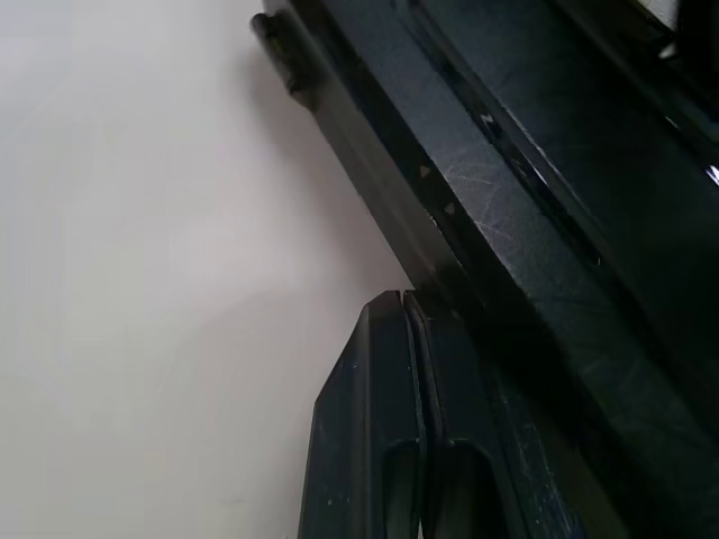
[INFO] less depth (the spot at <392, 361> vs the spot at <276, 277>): the spot at <392, 361>
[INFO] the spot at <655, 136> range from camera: 8 cm
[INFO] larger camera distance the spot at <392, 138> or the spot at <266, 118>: the spot at <266, 118>
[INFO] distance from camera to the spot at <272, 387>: 9 cm
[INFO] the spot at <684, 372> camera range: 7 cm
